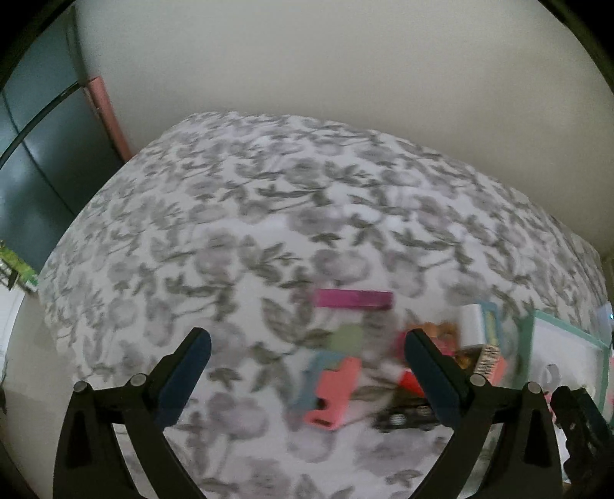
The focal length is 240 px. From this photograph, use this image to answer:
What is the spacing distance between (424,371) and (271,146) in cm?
43.7

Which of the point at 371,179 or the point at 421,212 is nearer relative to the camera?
the point at 421,212

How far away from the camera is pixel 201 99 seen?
55.9cm

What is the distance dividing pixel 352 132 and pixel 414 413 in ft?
1.56

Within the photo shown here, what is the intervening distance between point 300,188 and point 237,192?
0.10 meters

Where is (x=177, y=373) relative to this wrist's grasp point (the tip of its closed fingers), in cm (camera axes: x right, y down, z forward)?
(-4.9, 0.7, -5.7)

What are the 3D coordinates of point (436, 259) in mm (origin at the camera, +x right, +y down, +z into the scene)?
(160, -6, 260)

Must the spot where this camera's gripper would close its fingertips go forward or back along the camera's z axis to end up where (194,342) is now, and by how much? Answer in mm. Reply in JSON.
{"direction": "back", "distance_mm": 37}

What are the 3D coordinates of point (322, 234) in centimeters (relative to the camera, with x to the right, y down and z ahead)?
(2.0, -3.6, 28.8)

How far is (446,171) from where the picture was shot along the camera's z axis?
34.7cm

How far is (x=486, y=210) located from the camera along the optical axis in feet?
0.97

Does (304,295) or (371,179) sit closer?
(304,295)

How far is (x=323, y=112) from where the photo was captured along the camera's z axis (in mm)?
465

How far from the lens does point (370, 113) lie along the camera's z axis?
419 millimetres

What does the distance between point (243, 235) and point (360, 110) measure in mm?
379

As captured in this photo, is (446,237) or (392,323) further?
(446,237)

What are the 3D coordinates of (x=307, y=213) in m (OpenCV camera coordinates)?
(0.002, -0.066, 0.304)

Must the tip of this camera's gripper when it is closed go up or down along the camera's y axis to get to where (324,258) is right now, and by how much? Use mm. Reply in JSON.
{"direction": "up", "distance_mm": 41}

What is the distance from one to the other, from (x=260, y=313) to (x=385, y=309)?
131 mm

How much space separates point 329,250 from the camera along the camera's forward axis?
0.28 m

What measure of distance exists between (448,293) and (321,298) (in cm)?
14.9

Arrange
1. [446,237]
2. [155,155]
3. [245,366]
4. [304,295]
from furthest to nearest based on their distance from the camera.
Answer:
1. [155,155]
2. [446,237]
3. [304,295]
4. [245,366]

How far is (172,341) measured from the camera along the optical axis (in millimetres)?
227

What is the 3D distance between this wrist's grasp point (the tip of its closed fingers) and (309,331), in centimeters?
10.3

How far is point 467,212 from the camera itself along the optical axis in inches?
11.67

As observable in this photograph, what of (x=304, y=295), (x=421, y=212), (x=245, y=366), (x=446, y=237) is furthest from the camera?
(x=421, y=212)

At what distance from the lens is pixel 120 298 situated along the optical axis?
257 millimetres
